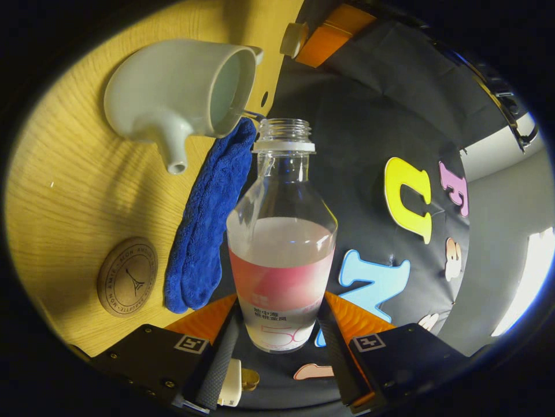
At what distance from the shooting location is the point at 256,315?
87 mm

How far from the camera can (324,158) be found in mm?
575

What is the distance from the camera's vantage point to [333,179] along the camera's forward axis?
571mm

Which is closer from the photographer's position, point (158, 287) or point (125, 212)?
point (125, 212)

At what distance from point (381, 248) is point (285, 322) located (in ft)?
1.856

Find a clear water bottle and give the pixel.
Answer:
(282, 254)

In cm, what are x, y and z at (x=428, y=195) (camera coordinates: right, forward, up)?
(67.8, 63.4, 7.3)

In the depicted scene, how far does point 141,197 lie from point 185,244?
0.100m

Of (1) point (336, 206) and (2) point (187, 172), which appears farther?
(1) point (336, 206)

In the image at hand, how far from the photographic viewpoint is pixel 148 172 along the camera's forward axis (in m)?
0.126

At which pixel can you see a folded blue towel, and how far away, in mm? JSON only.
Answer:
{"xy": [207, 220], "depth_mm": 241}

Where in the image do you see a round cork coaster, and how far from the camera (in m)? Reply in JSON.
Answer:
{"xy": [127, 277], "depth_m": 0.105}

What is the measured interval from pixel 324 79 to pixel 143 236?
3.564 feet

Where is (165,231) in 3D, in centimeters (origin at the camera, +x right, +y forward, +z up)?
(-12.5, 17.9, -2.9)

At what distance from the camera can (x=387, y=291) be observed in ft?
1.609

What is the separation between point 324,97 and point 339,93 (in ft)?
0.397

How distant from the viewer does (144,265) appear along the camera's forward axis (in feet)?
0.429

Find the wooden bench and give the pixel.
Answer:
[63, 197]

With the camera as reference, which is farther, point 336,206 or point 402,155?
point 402,155

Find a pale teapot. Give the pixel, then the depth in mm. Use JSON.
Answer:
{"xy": [167, 95], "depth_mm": 51}

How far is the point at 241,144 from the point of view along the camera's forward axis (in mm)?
286

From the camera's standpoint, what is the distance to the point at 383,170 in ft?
2.022
